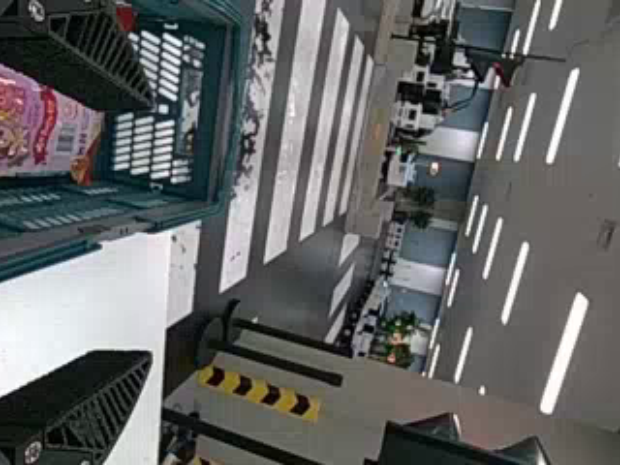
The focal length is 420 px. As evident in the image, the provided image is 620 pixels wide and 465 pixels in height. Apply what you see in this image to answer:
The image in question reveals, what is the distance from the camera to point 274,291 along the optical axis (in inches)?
152.00

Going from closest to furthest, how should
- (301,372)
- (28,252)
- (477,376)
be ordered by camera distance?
(28,252)
(301,372)
(477,376)

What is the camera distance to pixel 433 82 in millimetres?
9244

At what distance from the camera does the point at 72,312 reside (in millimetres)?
492

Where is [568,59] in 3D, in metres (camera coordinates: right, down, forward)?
(3.668, -2.465, 5.892)

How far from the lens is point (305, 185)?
159.47 inches

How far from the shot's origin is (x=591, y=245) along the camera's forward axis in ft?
12.62

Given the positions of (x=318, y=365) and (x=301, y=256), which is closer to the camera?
(x=318, y=365)

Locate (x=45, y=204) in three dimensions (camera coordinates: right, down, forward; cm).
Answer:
(-22.1, -2.4, 34.9)

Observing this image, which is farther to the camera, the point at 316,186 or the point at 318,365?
the point at 316,186

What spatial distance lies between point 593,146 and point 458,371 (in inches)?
223.80

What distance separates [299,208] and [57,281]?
3579mm

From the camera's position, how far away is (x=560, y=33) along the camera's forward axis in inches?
260.10

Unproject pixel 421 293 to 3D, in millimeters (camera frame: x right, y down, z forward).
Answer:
(3520, 1931, 13291)

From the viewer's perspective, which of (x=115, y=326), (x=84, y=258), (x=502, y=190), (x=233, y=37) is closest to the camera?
(x=233, y=37)

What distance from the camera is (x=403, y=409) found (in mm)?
2656

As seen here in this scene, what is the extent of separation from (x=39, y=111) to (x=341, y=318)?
898.4cm

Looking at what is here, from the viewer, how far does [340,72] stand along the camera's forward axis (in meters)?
4.38

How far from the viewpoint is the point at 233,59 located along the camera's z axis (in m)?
0.42

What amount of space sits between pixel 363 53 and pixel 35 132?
5.47m

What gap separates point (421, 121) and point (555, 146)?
403.6 cm

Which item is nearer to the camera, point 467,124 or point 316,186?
point 316,186

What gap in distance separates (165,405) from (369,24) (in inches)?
191.50
